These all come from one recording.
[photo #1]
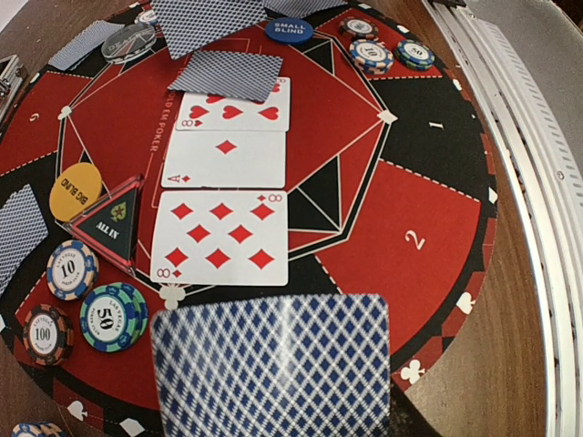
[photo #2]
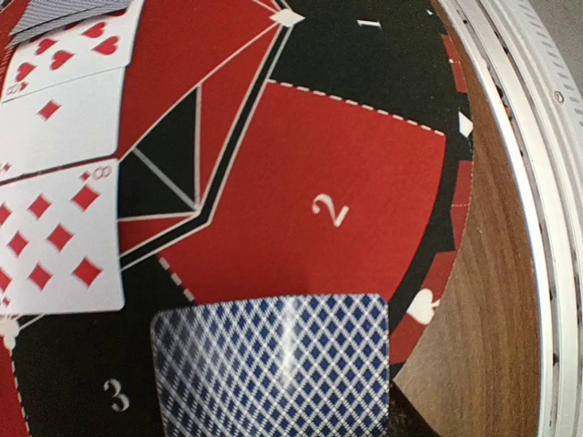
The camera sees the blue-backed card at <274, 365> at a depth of 2.4 inches.
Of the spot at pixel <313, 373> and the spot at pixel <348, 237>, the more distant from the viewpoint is the spot at pixel <348, 237>.
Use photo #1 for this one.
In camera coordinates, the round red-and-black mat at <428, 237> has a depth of 7.7 inches.
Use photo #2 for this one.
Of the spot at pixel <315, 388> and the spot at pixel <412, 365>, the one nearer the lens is the spot at pixel <315, 388>.
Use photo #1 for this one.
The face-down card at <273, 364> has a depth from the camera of 2.4 inches.
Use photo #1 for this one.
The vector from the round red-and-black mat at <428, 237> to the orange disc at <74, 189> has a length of 10.0 inches.
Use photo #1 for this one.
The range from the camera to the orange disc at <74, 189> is 7.2 inches.
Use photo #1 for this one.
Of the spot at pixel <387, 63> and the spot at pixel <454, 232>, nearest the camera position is the spot at pixel <454, 232>.
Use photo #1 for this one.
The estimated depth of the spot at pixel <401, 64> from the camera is 10.2 inches.
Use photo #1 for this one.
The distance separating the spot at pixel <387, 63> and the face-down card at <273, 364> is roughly 10.4 inches.
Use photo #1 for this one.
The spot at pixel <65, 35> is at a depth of 10.3 inches.
